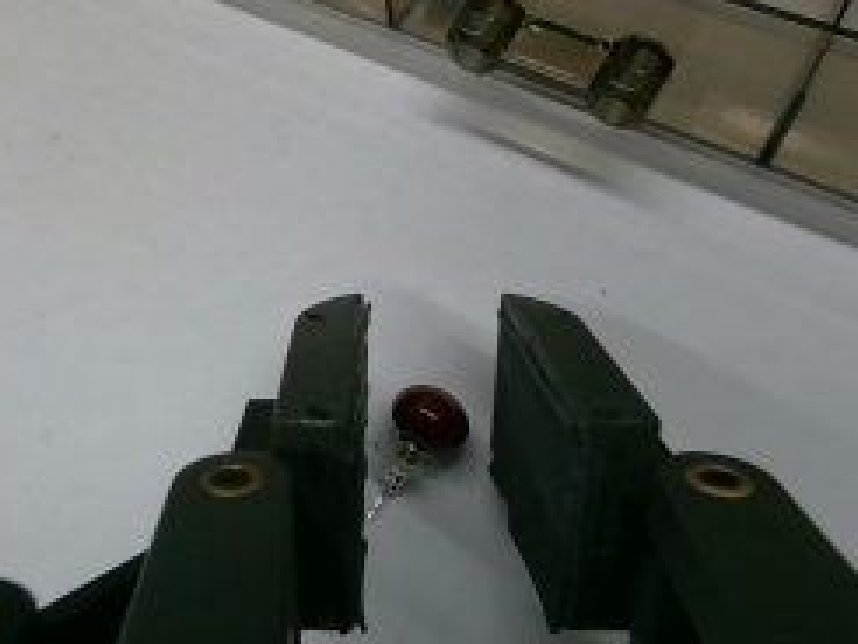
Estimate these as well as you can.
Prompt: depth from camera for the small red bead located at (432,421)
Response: 103 mm

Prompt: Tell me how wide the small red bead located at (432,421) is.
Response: 11 mm

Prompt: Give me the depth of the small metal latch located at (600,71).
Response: 116 mm

